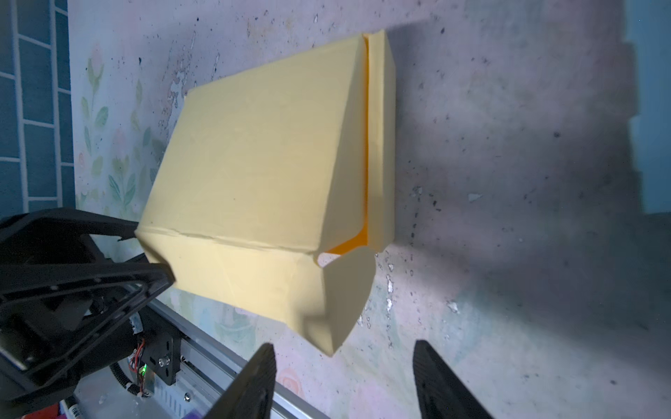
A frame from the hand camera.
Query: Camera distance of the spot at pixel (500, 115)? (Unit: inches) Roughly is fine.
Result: 5 inches
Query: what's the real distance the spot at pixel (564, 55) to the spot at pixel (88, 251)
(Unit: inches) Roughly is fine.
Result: 12 inches
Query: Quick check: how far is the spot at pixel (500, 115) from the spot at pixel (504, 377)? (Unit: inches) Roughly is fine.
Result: 5 inches
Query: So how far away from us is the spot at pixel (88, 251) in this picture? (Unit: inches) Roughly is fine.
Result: 7 inches
